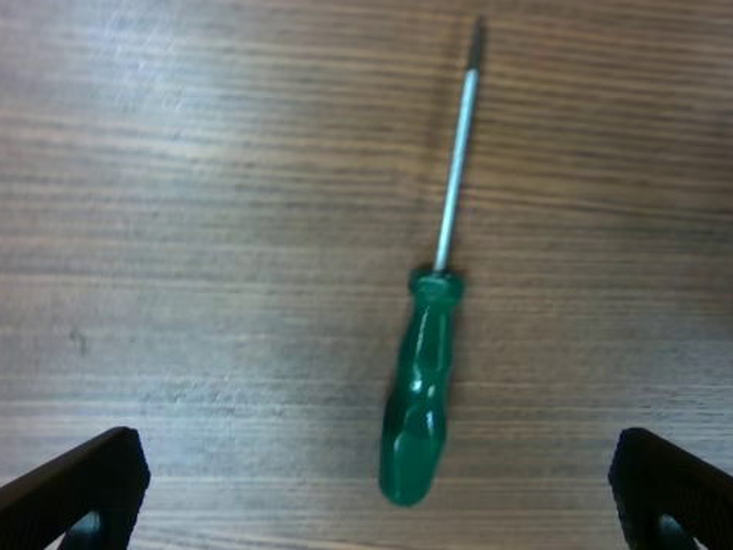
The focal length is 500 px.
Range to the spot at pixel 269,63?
I'd say 131 millimeters.
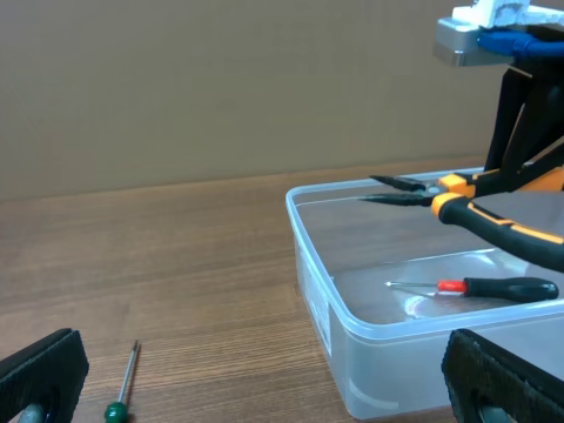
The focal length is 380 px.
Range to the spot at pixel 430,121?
I'd say 652 millimeters.
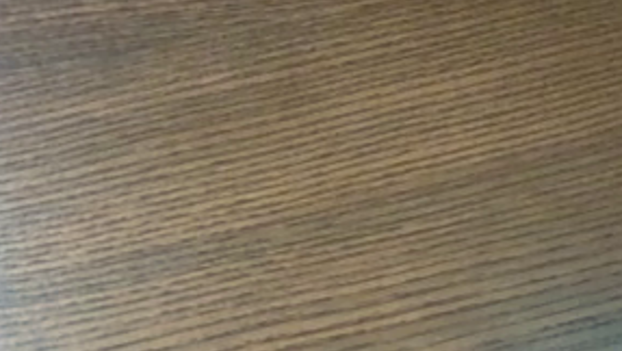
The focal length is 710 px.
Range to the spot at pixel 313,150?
I'd say 196 millimeters.
